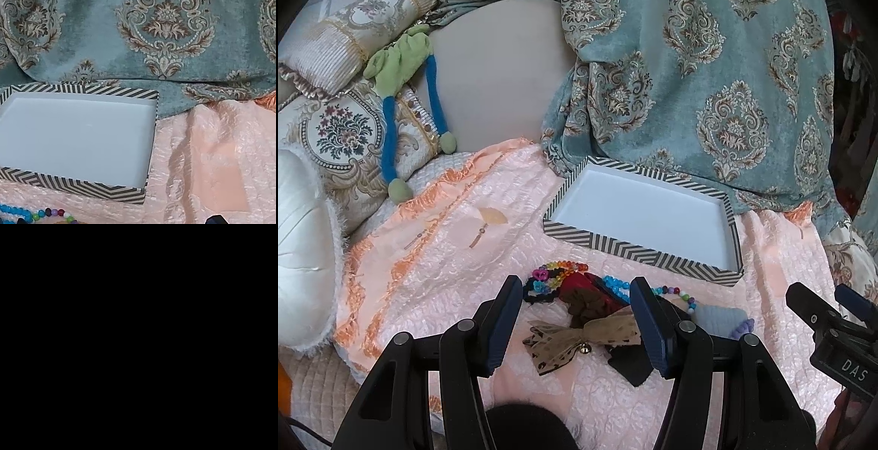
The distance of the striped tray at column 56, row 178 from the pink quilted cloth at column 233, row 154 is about 28 centimeters.
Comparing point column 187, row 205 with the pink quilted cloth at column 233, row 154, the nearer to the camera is point column 187, row 205.
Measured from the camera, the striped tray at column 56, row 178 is 28 centimeters away.
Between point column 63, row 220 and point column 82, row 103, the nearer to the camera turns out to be point column 63, row 220.
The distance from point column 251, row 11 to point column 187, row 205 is 43 centimeters.
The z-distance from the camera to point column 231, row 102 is 45 centimeters.
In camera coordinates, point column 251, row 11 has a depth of 45 centimeters.
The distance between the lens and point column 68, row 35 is 49 centimeters.
